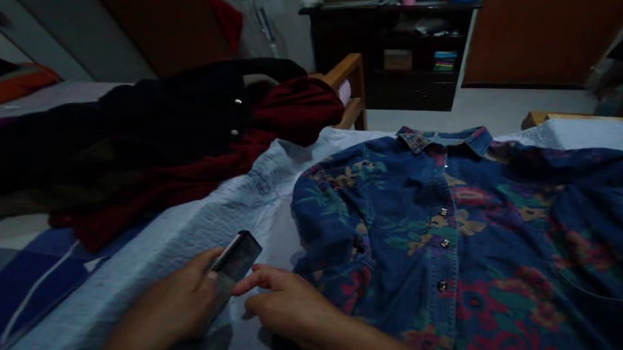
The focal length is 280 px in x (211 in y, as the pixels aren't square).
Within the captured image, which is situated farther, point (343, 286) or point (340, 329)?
point (343, 286)

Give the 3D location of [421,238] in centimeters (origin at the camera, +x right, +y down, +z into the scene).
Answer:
(16.7, 12.9, 38.9)

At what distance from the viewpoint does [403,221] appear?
16.97 inches

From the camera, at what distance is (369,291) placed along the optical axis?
33.8 centimetres

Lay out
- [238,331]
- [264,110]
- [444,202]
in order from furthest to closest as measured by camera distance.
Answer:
[264,110] > [444,202] > [238,331]

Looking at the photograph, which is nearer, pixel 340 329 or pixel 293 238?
pixel 340 329

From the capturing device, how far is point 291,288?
0.885 feet

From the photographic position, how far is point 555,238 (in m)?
0.33

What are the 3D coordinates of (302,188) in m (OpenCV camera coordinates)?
(-0.012, 0.031, 0.459)

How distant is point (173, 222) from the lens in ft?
1.20

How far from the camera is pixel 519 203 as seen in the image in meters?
0.40

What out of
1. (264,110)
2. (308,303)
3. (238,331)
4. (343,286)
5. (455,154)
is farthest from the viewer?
(455,154)

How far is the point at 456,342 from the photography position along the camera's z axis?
0.26 m

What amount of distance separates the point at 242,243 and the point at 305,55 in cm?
266.6

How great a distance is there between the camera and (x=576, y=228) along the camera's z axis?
1.043ft

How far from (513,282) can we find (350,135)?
0.54 meters

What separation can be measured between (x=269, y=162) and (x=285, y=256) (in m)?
0.21

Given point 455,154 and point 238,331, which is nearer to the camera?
point 238,331

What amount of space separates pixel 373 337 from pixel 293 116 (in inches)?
17.68

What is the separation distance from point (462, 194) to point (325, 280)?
307mm

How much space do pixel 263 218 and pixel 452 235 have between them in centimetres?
31.3

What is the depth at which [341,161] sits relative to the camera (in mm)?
595

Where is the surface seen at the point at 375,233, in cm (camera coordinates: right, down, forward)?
(10.0, 12.4, 41.9)
